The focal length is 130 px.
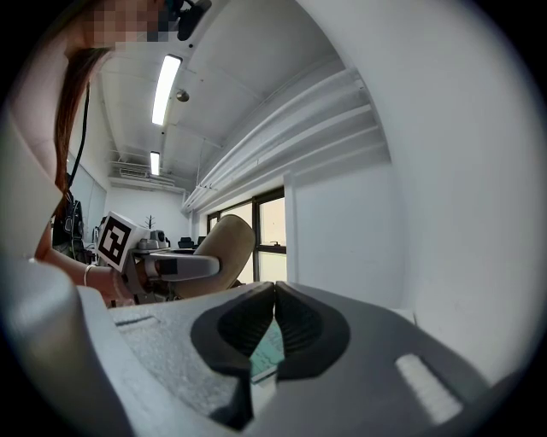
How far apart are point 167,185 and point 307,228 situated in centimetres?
507.0

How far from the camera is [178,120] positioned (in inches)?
74.52

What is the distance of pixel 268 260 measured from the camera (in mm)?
1967

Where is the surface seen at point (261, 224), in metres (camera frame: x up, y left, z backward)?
(-0.099, 0.236, -2.141)

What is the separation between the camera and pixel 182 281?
14.7cm

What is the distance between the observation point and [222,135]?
247.8 cm

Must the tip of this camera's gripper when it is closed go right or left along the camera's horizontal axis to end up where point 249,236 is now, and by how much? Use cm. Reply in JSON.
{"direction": "left", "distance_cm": 3.6}

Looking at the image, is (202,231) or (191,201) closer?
(191,201)

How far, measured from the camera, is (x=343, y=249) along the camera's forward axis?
952 millimetres

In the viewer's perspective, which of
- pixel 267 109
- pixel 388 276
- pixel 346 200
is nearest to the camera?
pixel 388 276

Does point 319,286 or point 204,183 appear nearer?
point 319,286

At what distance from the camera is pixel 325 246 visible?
106.2cm

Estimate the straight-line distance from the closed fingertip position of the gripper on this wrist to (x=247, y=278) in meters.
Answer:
2.532

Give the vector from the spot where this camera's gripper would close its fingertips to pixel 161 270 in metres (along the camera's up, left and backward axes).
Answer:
(-0.011, 0.134, -0.015)

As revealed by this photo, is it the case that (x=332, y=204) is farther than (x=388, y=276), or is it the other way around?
(x=332, y=204)

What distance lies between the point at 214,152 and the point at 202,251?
369.3cm

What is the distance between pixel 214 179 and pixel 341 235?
2.063m

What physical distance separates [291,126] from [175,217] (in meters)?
5.088

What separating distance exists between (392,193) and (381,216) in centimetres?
18.6

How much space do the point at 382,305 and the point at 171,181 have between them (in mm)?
5908

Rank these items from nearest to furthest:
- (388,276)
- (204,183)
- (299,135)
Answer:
(388,276) < (299,135) < (204,183)

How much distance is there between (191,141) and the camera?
2.534 meters

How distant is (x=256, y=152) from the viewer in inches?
51.84

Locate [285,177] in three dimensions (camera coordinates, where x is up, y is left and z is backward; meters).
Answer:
(0.455, -0.111, -1.414)

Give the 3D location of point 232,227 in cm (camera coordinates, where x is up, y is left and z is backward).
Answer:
(-1.5, 6.7, -19.5)

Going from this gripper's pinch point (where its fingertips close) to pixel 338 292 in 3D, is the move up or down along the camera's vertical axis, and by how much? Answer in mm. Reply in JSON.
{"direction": "down", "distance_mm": 573}

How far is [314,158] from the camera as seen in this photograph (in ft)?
3.880
